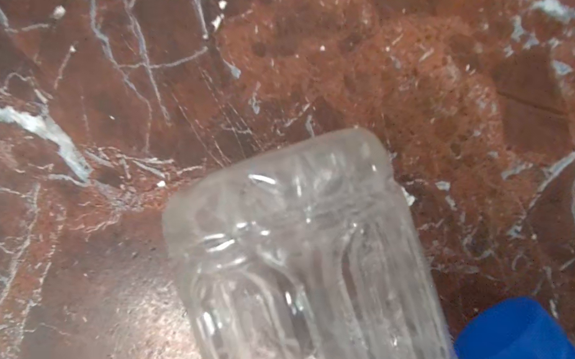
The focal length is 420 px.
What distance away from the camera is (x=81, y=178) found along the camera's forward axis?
0.16 m

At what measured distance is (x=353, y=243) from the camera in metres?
0.09

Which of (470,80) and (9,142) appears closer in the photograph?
(470,80)

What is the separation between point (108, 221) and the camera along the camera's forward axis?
158 mm

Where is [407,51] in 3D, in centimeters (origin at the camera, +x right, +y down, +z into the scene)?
(4.0, -3.8, 14.0)

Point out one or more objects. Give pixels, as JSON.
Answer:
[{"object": "clear bottle", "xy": [299, 271]}]

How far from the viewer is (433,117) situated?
138 millimetres

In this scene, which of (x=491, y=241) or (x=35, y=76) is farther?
(x=35, y=76)

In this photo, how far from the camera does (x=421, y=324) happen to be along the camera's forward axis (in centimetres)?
9.2

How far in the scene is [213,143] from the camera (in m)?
0.15

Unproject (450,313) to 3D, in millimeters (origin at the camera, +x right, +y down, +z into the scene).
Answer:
(55, 43, 135)

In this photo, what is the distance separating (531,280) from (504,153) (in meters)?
0.04

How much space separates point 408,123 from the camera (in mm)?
140

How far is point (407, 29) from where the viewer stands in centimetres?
14.1

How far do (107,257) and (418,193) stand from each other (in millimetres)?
114

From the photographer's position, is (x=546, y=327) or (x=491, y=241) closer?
(x=546, y=327)

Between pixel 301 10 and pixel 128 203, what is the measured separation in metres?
0.09

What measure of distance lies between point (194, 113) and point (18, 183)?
7.3cm
